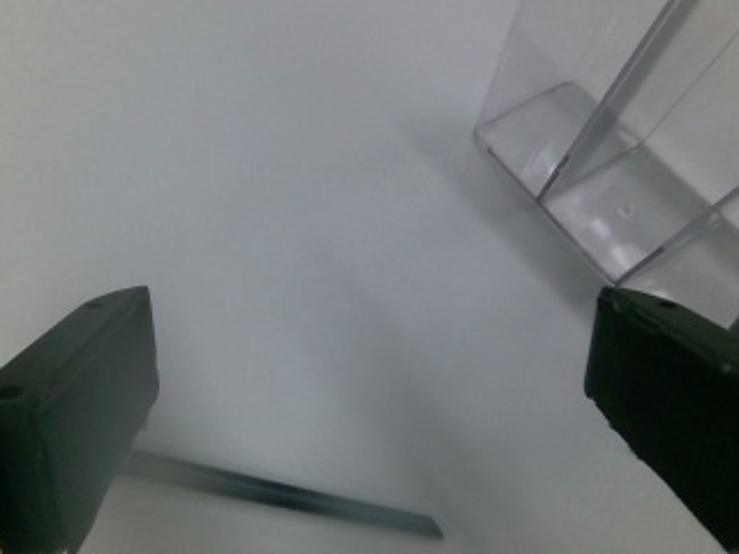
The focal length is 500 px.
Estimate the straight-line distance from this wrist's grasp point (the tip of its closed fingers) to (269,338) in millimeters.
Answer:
68

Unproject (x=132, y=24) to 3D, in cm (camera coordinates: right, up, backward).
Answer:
(-11.3, 12.1, -22.9)

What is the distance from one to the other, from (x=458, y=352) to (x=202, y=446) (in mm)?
89

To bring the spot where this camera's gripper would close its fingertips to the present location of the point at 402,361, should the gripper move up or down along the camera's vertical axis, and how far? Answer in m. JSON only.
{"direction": "down", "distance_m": 0.022}

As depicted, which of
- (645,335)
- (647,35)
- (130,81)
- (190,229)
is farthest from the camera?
(130,81)

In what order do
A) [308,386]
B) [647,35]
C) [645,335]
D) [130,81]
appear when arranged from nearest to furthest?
[645,335] → [647,35] → [308,386] → [130,81]

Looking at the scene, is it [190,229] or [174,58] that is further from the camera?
[174,58]

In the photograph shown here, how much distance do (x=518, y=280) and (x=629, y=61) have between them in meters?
0.077

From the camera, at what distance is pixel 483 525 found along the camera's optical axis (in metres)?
0.151

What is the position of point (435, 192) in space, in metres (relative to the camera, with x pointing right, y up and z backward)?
(0.025, 0.033, -0.199)

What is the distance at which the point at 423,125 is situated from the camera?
213 mm

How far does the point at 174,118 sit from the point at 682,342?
0.652 ft

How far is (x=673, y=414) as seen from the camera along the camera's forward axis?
3.10 inches

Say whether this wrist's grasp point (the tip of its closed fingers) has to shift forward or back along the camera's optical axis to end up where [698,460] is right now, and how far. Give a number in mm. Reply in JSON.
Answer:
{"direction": "back", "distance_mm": 38}

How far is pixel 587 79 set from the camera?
157 mm

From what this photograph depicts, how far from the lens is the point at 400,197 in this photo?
197 millimetres

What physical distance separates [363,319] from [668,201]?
11.2 cm

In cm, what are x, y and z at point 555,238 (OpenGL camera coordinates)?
(6.9, 1.4, -19.4)

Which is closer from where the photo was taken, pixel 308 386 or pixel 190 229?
pixel 308 386

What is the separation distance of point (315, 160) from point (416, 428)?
110 mm

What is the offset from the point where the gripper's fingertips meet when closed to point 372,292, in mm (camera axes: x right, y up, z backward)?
(2, 1, -67)

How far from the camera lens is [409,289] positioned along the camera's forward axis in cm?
18.1

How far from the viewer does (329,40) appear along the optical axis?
231 mm

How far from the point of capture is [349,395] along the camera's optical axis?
0.537 feet

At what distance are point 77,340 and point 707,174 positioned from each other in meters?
0.191

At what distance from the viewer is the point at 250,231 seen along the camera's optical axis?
18.7 centimetres
